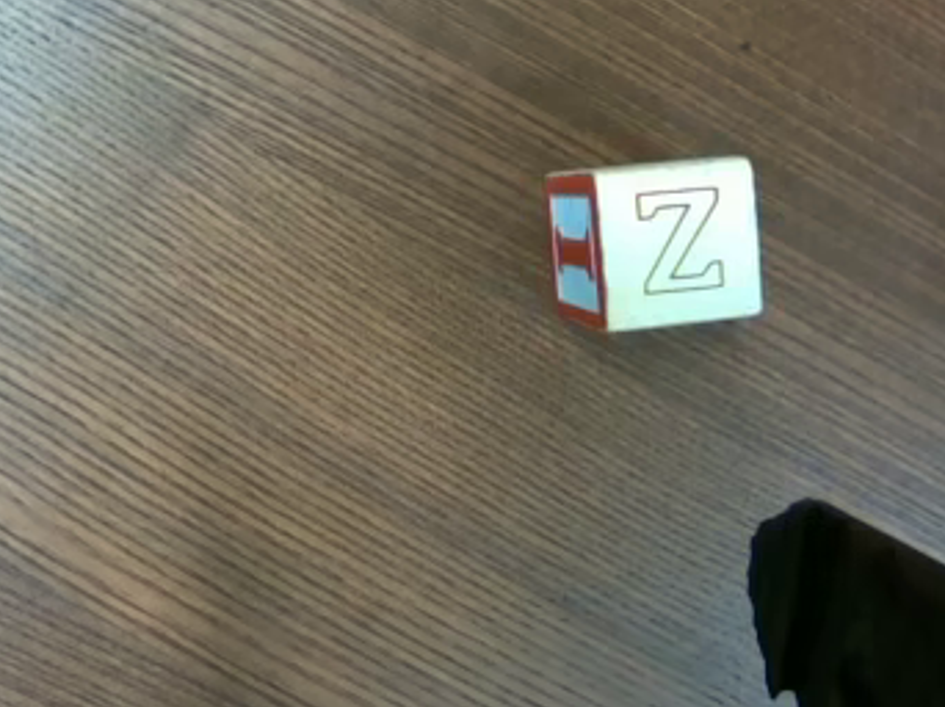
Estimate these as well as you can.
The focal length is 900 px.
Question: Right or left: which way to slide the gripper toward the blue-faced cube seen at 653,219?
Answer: right

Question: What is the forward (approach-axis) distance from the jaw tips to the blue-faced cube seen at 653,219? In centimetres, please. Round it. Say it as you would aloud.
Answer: eight centimetres

